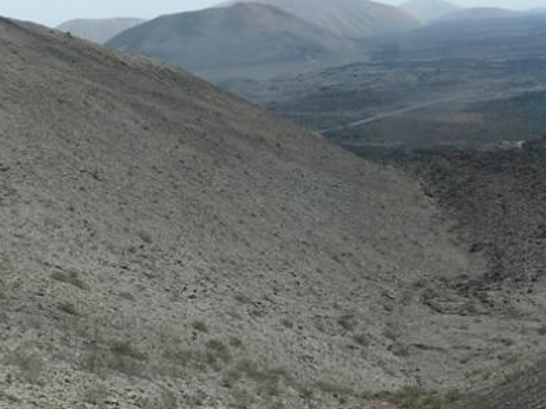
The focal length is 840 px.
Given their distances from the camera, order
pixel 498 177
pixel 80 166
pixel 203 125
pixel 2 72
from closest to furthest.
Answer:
pixel 80 166, pixel 2 72, pixel 203 125, pixel 498 177

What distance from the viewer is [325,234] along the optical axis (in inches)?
1470

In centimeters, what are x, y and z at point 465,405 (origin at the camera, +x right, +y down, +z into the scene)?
(448, 469, 1939)

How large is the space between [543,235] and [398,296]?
45.5 ft

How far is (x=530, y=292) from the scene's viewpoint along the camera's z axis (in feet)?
110

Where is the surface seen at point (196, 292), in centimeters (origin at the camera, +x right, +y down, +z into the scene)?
(-231, 268, 2571)

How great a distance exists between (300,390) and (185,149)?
24.1 m

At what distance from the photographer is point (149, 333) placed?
65.5ft

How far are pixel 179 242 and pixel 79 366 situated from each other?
14.5m

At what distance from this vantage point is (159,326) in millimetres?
20983

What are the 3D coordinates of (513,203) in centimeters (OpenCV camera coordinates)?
(1444, -3, 5026)

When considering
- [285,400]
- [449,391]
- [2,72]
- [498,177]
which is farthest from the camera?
[498,177]

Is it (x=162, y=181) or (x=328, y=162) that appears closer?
(x=162, y=181)

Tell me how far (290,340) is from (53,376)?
11.0m

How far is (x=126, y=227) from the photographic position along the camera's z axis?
2904 centimetres

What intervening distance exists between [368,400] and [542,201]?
113ft

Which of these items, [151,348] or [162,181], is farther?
[162,181]

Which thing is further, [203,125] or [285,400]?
[203,125]

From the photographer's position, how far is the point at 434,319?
30.3 metres

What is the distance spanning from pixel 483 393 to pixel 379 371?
13.8ft

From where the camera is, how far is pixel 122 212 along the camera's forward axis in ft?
99.5

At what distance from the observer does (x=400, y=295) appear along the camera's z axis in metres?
32.9

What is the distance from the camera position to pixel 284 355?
2255cm
